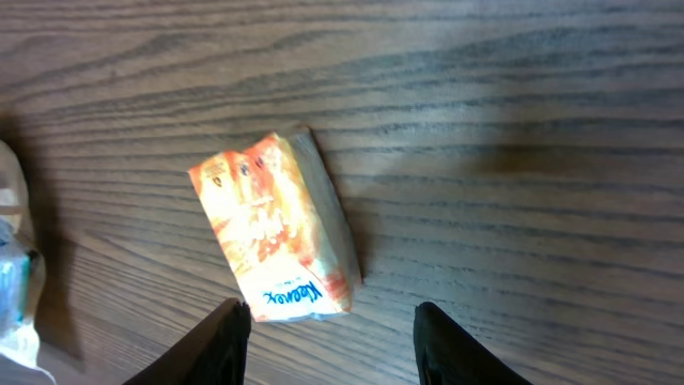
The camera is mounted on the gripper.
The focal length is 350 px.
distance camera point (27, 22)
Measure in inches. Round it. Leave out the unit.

8

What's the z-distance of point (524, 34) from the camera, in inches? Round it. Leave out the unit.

4

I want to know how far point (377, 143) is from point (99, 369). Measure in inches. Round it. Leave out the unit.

12

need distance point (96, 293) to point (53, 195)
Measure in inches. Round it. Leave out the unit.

3

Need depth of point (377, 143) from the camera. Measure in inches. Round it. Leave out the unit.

5

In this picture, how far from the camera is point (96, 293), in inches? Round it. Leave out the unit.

10

